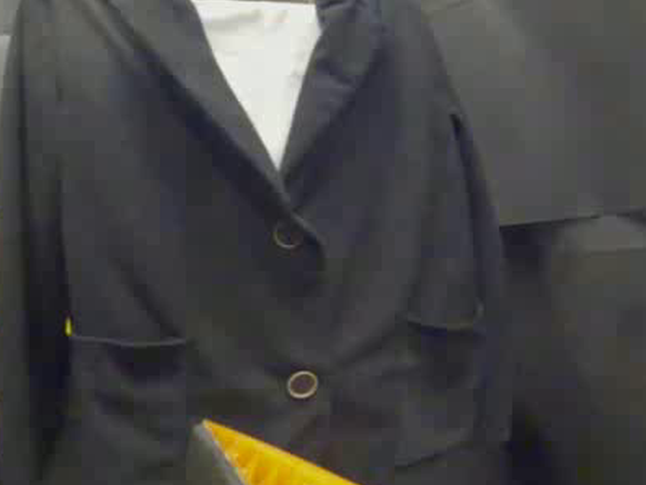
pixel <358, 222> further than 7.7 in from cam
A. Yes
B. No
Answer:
A
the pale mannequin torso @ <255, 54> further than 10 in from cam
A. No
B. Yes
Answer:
B
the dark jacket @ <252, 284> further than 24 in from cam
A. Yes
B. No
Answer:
B
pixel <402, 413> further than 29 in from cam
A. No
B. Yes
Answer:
A
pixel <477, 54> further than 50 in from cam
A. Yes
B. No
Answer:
B
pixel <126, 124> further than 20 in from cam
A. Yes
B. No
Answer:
B
